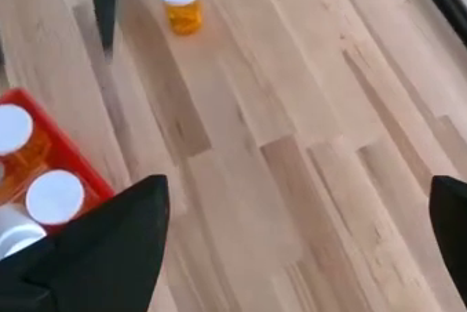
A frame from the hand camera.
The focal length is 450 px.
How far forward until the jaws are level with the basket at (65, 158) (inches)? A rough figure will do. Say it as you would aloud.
Ten inches
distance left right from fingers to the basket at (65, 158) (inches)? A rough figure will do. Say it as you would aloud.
Seven inches to the left
